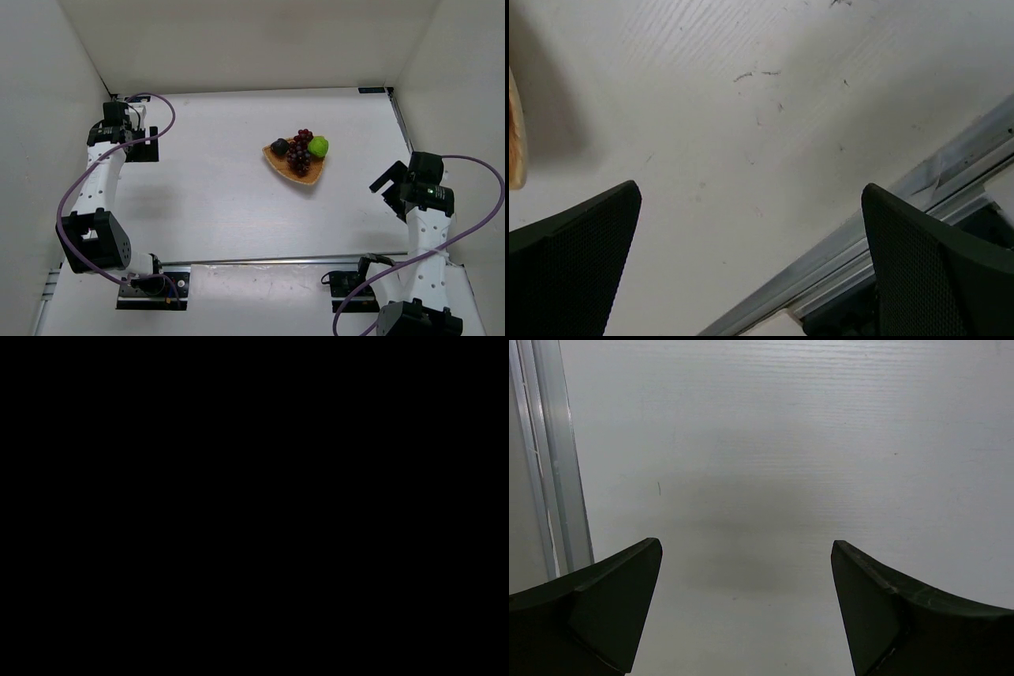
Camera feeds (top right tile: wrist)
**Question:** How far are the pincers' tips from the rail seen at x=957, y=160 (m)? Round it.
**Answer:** 0.19 m

